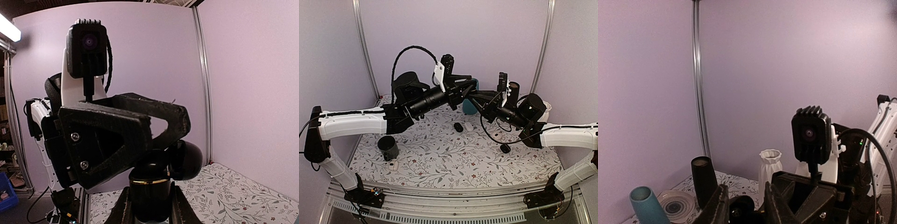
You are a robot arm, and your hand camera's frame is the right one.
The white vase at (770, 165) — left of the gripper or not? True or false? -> false
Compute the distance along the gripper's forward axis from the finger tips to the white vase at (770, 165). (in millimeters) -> Roughly 289 mm ahead of the tips.
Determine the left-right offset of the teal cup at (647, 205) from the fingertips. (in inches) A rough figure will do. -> Roughly 10 in left.
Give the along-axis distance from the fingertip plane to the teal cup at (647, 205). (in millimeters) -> Still 104 mm.
